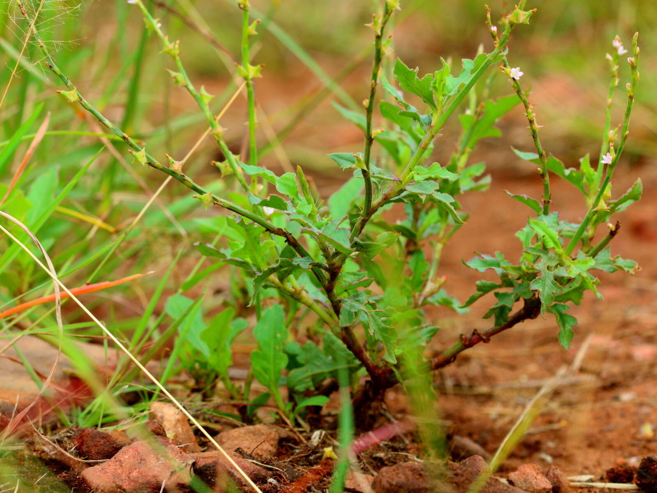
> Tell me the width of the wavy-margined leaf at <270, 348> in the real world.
Roughly 1.2 centimeters.
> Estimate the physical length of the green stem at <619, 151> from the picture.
around 7.9 centimeters
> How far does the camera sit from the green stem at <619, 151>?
Depth: 31.2 centimeters.
